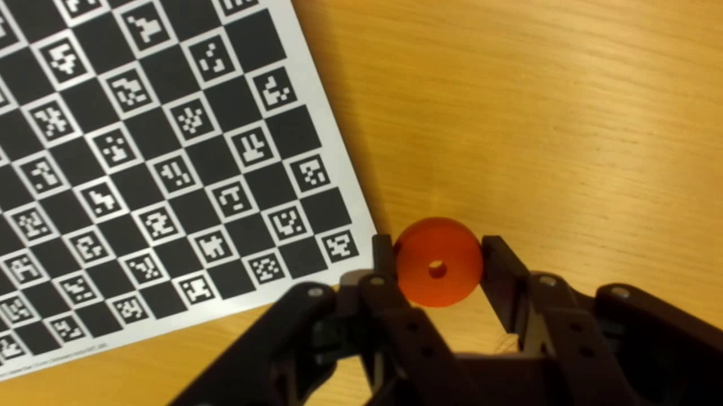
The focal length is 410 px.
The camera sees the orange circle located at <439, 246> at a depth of 160 mm.
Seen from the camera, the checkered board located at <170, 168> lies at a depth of 193 mm.
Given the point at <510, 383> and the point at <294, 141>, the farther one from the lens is the point at <294, 141>.
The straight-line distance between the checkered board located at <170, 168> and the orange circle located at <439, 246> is 128 mm.
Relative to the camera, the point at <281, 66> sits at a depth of 175 mm.
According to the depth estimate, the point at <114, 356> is 243 mm from the camera.
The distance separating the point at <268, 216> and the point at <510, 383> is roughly 141 mm.
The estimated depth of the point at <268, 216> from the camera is 201 mm.
